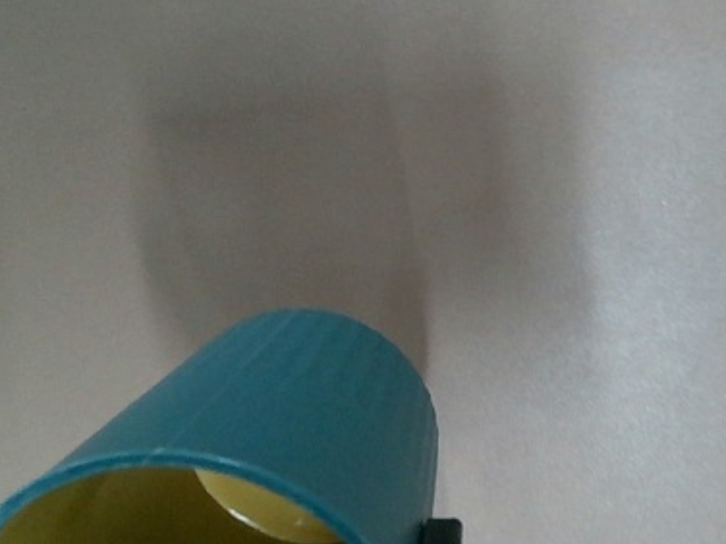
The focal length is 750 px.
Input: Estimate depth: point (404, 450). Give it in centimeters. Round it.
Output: 15 cm
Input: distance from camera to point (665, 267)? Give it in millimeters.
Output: 222 mm
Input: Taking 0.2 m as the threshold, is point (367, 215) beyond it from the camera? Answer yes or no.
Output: Yes
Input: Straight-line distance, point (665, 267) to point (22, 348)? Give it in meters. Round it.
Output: 0.22 m
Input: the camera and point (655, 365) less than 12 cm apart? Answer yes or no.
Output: No
